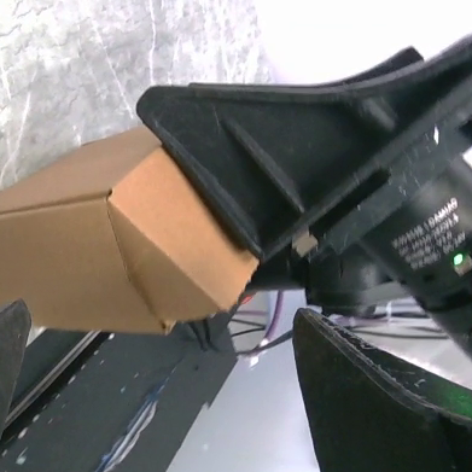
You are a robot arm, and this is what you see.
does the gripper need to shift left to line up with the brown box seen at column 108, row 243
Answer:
Yes.
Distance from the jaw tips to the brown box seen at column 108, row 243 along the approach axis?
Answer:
2.7 centimeters.
